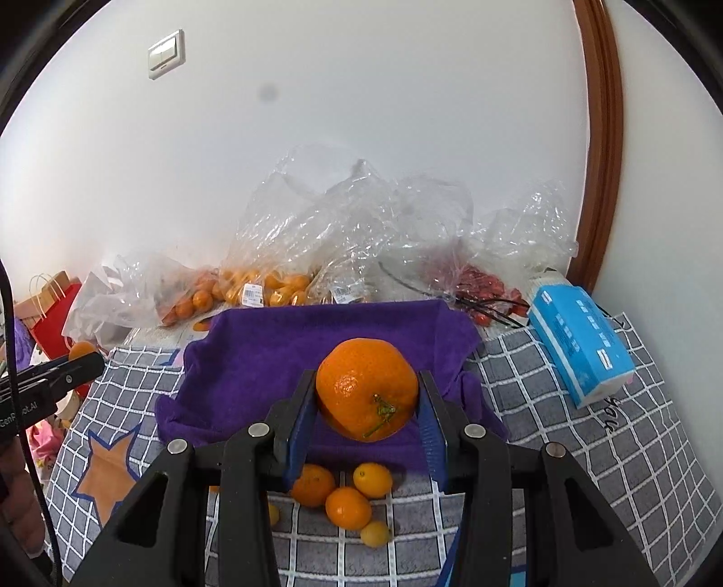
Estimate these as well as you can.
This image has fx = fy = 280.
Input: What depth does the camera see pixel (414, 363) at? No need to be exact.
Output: 13 in
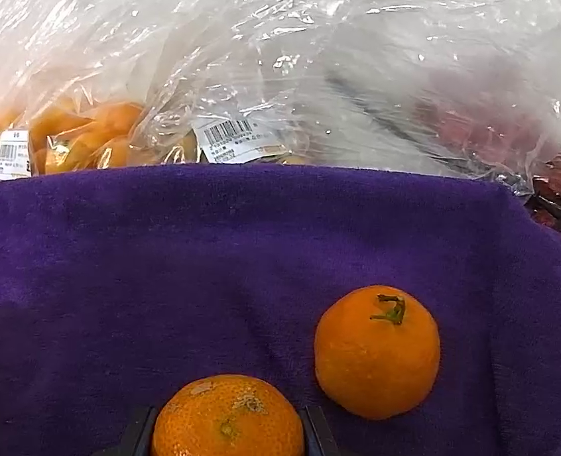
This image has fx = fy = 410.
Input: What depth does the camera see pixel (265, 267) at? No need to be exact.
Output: 7 in
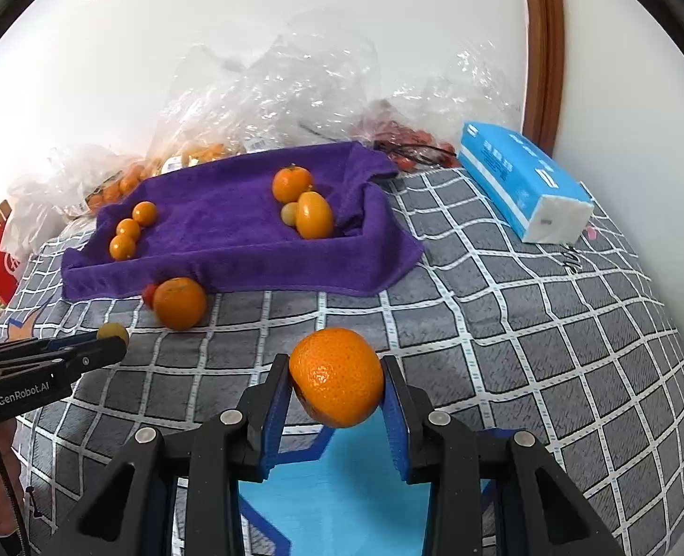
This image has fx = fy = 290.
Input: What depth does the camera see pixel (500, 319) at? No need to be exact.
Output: 7 in
